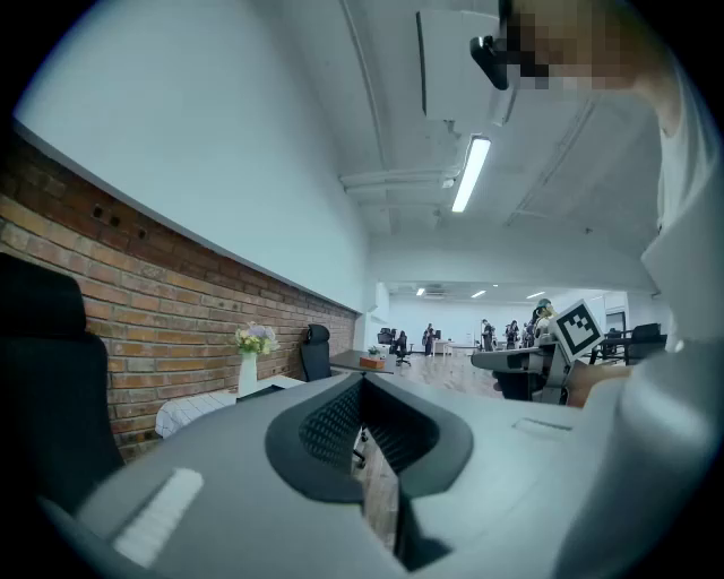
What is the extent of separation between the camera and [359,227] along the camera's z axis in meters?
2.693

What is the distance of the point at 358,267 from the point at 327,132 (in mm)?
1894

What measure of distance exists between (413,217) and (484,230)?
5.119 feet

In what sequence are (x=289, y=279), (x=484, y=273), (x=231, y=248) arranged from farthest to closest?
(x=484, y=273) > (x=289, y=279) > (x=231, y=248)

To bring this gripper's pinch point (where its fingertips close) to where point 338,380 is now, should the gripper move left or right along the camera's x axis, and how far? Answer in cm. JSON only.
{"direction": "left", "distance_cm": 2.1}

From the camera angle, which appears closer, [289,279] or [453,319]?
[289,279]

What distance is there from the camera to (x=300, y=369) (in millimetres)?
1402

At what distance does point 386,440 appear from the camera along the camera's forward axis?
0.078 metres

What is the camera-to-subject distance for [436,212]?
2332mm

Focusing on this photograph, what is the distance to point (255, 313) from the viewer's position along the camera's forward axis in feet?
3.053

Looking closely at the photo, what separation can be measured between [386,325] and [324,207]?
16.794 feet

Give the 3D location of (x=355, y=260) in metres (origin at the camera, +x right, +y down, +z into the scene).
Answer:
(-0.078, -0.434, 2.576)

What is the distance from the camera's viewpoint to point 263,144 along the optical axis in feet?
2.214

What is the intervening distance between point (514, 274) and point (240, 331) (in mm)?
4143

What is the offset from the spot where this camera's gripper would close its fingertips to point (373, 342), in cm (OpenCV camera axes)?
(39.3, 159.5, 502.2)

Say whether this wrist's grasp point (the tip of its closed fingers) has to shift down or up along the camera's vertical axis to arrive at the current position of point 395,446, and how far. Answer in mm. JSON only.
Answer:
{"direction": "down", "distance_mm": 30}

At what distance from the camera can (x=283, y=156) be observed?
33.44 inches

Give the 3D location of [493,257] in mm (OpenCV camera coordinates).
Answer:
(2626, -629, 2848)

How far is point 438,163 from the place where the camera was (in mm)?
1806

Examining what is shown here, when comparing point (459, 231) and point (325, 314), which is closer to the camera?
point (325, 314)

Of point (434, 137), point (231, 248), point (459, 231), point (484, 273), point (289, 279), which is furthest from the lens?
point (459, 231)

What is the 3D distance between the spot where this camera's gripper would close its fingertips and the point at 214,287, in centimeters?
90.3

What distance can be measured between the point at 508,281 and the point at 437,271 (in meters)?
1.473

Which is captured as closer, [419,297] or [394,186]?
[394,186]

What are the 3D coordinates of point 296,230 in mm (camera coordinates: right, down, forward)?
(-442, -409, 1106)

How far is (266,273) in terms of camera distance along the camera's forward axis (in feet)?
3.031

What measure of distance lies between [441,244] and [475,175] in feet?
5.660
